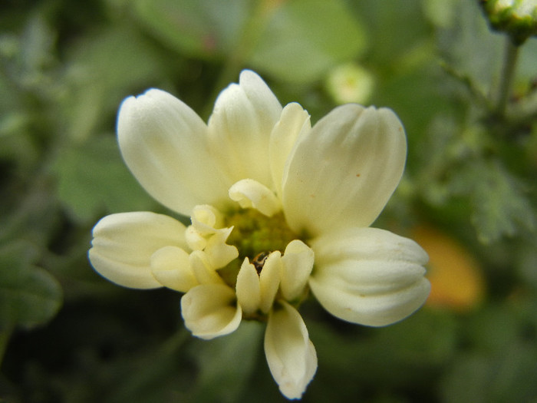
(1) Hey, how wide's the white petal at (x=344, y=169)? [metres] Number only.
Solution: 0.010
(2) How far does the green stem at (x=506, y=77) lie from the point of view of this shot? [metres] Number only.
Solution: 0.097
(3) distance camera the white petal at (x=344, y=169)
[metres] Number only.
Solution: 0.079
(4) How long is the white petal at (x=344, y=169) at its longest point? [metres] Number only.
Solution: 0.015
(5) Give me the range from the camera to the yellow-green disc florets at (x=255, y=238). [metres] Number only.
Solution: 0.086
